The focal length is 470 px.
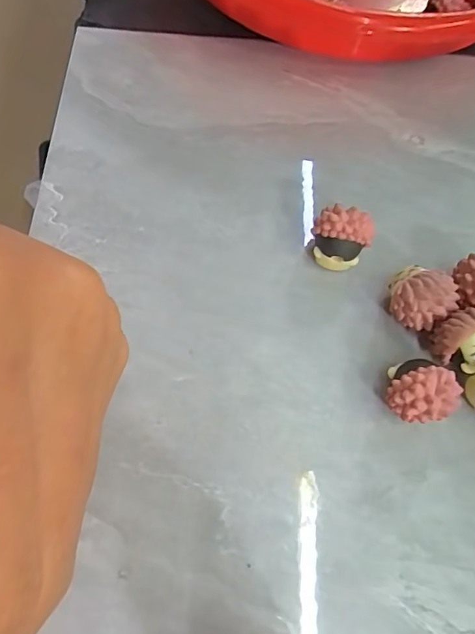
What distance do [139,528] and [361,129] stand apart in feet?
0.549

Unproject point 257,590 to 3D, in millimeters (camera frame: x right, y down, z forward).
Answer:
(5, 75, 130)

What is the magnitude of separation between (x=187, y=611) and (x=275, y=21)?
0.655 feet

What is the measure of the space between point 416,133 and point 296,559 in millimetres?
165

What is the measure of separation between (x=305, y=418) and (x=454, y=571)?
0.191 ft

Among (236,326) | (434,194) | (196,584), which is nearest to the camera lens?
(196,584)

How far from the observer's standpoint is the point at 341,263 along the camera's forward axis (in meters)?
0.162

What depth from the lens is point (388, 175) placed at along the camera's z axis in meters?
0.185

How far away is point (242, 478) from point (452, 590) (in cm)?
6.5

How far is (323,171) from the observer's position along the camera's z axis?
0.605 feet

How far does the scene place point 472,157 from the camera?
189 mm

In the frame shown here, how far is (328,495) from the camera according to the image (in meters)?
0.139

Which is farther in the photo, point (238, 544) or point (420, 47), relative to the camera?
point (420, 47)

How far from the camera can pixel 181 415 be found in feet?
0.481

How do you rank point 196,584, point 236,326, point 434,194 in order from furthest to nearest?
point 434,194, point 236,326, point 196,584

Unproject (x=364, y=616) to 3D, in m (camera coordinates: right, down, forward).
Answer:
(0.035, 0.081, 0.129)

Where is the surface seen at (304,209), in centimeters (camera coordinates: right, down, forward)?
(2.5, -4.0, 17.9)

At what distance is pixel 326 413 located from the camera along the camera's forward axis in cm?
14.9

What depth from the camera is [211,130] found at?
18.9 cm

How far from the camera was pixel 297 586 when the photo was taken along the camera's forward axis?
5.14 inches

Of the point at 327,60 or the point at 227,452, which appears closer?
the point at 227,452

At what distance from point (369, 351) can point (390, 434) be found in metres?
0.027

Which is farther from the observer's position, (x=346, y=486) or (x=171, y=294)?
(x=171, y=294)
